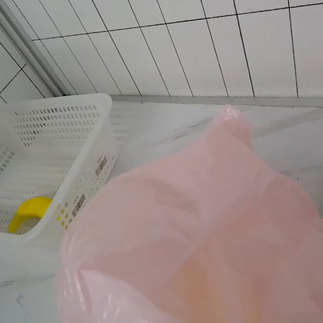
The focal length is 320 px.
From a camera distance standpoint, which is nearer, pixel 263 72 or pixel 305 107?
pixel 305 107

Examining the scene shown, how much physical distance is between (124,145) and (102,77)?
208 mm

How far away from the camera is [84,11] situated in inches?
25.10

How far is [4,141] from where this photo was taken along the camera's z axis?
0.72 metres

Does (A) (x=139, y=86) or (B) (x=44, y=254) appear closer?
(B) (x=44, y=254)

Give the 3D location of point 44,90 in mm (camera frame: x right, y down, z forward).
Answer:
(-295, -168, 858)

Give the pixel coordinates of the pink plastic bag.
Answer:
(263, 287)

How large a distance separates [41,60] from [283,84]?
22.97 inches

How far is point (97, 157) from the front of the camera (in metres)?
0.53

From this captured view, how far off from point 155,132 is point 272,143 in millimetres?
228

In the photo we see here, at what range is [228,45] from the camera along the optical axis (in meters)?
0.54

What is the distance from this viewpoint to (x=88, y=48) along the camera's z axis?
71.0 centimetres

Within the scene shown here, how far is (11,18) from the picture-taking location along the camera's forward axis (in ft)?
2.48

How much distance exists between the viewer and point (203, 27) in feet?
1.75

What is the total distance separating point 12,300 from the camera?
1.669 feet

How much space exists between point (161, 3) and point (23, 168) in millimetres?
424

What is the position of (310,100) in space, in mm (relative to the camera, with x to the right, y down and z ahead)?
(250, -94, 521)

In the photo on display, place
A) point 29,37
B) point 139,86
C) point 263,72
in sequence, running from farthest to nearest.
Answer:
point 29,37
point 139,86
point 263,72
